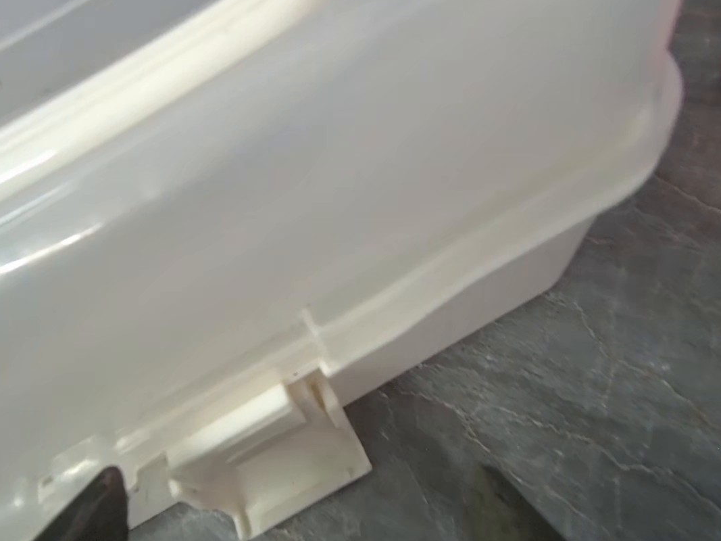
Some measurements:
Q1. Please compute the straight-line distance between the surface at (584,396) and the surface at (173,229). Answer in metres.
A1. My estimate is 0.146 m.

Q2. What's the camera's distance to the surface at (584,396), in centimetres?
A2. Roughly 16.8 cm from the viewpoint.

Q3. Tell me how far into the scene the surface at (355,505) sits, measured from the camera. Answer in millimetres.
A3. It's 160 mm away.

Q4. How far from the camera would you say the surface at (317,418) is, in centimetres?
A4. Approximately 14.2 cm.

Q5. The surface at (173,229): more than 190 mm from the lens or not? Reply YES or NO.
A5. NO

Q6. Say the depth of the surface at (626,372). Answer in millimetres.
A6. Somewhere near 169 mm.

